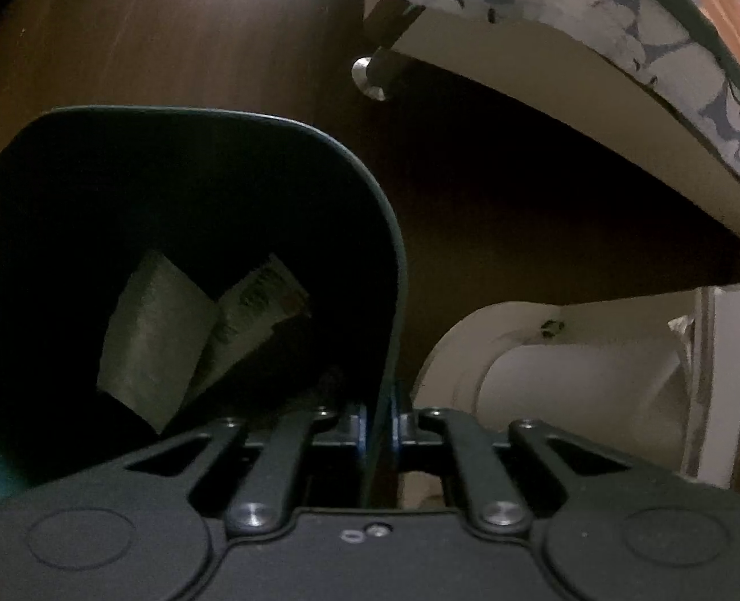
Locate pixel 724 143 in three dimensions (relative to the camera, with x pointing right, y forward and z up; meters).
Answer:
(0.449, 0.370, 0.197)

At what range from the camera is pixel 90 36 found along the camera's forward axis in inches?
14.69

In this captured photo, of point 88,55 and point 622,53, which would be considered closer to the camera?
point 622,53

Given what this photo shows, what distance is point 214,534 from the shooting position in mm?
53

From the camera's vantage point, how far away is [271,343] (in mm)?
305

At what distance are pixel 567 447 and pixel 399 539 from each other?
4.6 cm

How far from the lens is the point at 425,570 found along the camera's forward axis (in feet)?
0.155

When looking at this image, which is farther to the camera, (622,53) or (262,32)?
(262,32)

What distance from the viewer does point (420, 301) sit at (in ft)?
1.698

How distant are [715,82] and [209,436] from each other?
1.729 ft

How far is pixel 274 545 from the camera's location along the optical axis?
52 millimetres

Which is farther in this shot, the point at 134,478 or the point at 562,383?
the point at 562,383

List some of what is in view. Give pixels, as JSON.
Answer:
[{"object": "teal trash bin", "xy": [389, 212]}]

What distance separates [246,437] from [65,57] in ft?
1.810

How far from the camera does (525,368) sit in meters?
0.476

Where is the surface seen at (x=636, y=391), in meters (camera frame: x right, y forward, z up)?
(0.236, 0.319, -0.083)

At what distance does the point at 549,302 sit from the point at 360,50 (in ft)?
1.507

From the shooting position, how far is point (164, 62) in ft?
1.352
